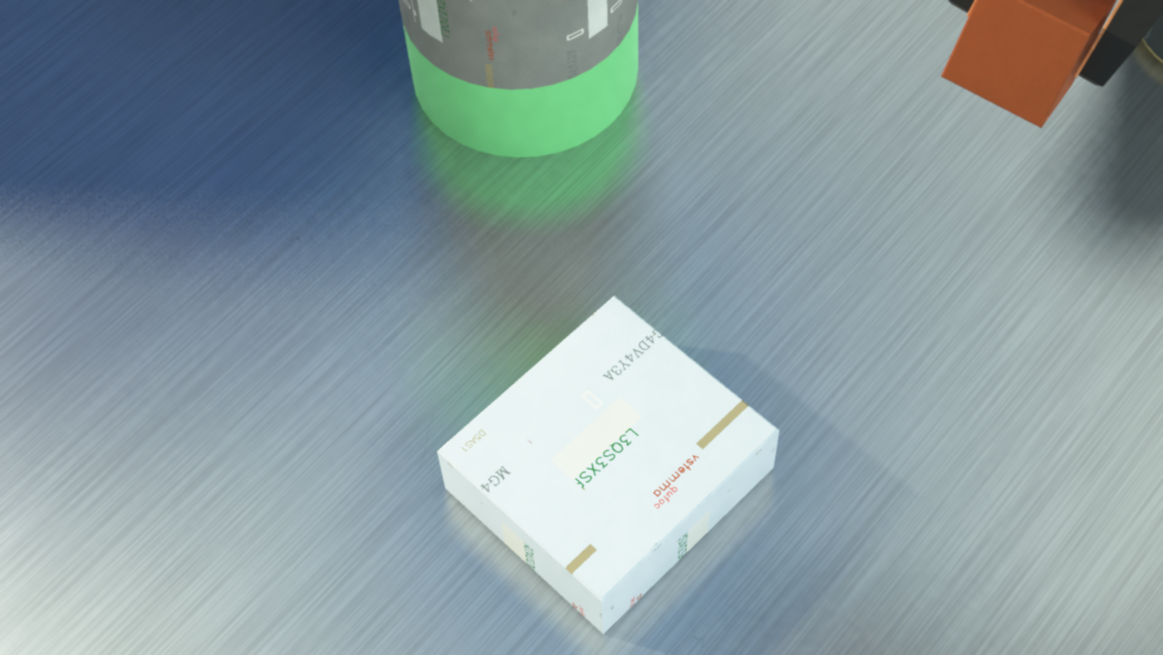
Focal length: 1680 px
At what distance from the camera does the box located at (608, 461) appear?
A. 82.6 centimeters
B. 127.8 centimeters
C. 34.5 centimeters
D. 53.4 centimeters
Answer:
D
So how far away from us is the spot at (1023, 51) in this picture?
A. 51.3 centimeters
B. 72.9 centimeters
C. 25.3 centimeters
D. 36.0 centimeters
Answer:
D
What depth does the camera see the spot at (474, 132) at?
A. 62.6 centimeters
B. 16.2 centimeters
C. 31.8 centimeters
D. 8.2 centimeters
Answer:
A
Has the spot at (931, 408) got more than 100 centimeters of space between it and the camera?
A. No
B. Yes
Answer:
A
distance from camera to the spot at (552, 545)?
A. 232.3 centimeters
B. 85.6 centimeters
C. 141.0 centimeters
D. 51.9 centimeters
Answer:
D
Estimate the camera's range to the spot at (1, 54).
A. 9.7 centimeters
B. 18.4 centimeters
C. 35.0 centimeters
D. 66.6 centimeters
Answer:
D
